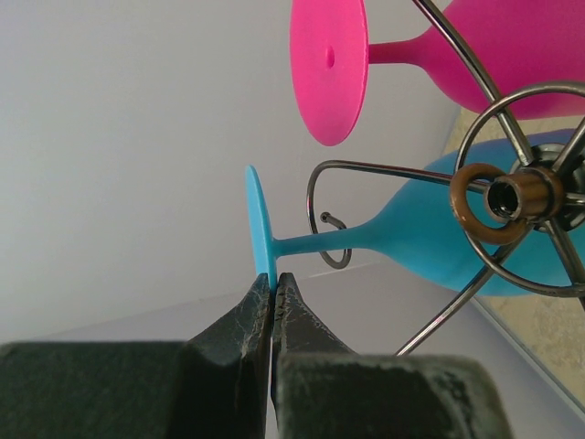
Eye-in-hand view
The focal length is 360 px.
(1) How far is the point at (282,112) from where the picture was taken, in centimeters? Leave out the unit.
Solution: 42.7
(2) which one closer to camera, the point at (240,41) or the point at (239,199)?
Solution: point at (240,41)
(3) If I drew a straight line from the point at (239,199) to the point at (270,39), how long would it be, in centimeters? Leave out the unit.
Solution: 20.0
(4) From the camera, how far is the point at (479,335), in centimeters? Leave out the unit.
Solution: 54.4
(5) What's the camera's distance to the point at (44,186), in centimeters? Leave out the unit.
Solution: 38.0
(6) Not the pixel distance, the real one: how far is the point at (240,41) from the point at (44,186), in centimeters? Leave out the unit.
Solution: 26.1
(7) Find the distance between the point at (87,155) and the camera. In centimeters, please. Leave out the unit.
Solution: 37.8
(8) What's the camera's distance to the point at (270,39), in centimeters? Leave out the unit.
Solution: 37.3
